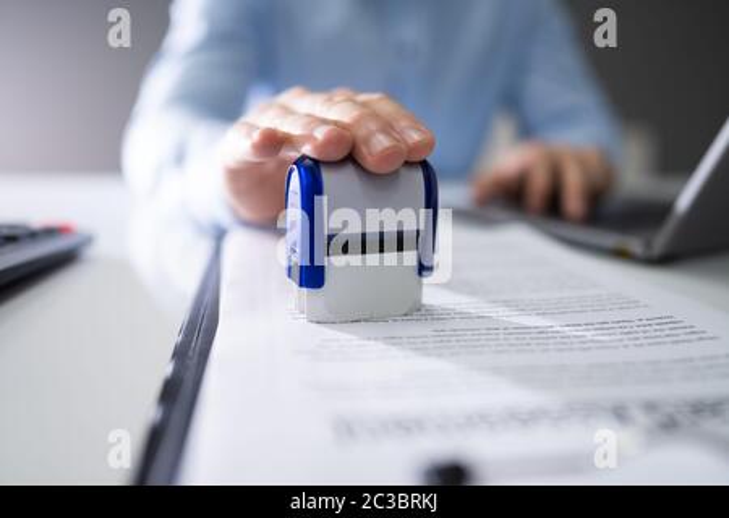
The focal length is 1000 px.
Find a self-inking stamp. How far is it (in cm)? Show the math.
Pixel: (358, 238)
Endpoints: (344, 321), (371, 174)
Span in pixels = sqrt((371 - 344)**2 + (321 - 174)**2) = 149 px
Actual span ~ 7.0 cm
Distance = focal length * actual span / span in pixels = 1000 * 7.0 / 149 = 47.0 cm
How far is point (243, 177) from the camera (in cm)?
59.8
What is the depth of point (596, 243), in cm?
64.8
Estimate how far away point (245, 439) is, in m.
0.36
